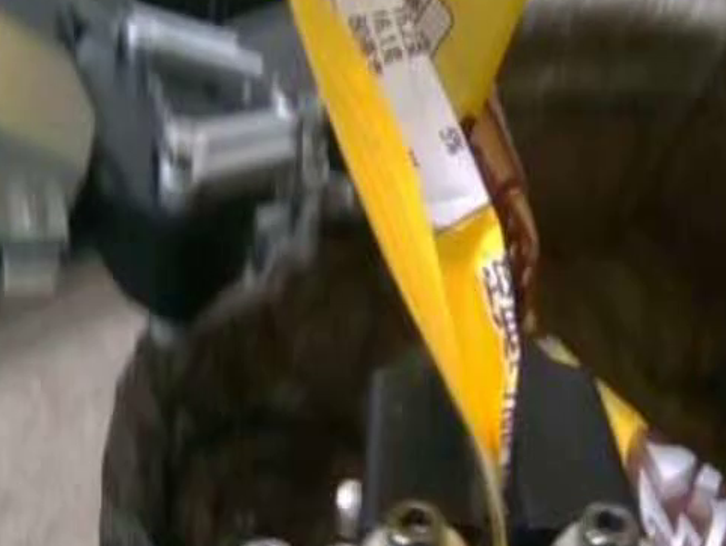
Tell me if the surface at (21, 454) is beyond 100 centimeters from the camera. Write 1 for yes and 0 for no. 0
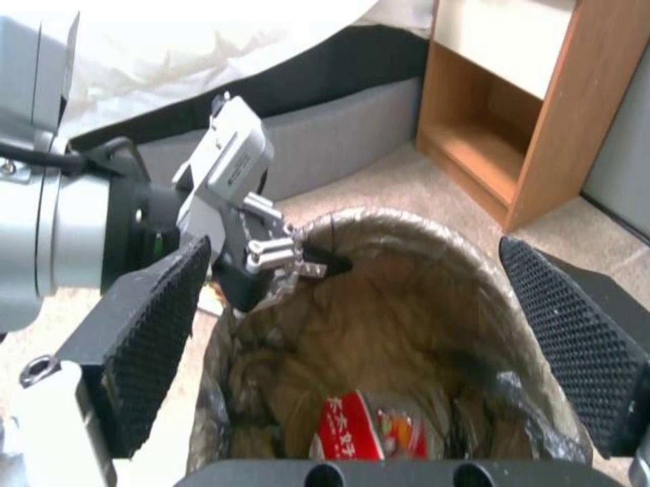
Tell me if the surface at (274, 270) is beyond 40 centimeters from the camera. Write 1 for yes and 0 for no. 0
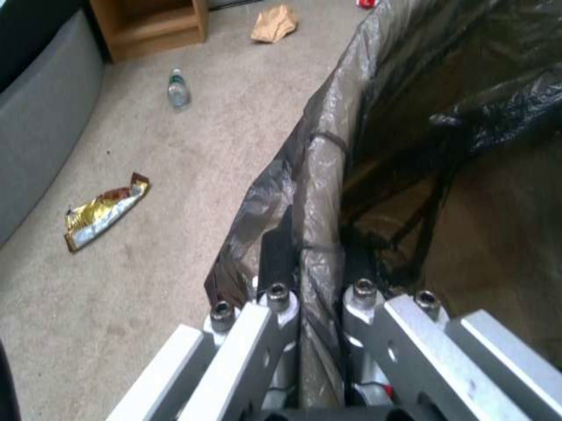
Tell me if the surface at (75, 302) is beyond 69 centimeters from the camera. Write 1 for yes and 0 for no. 0
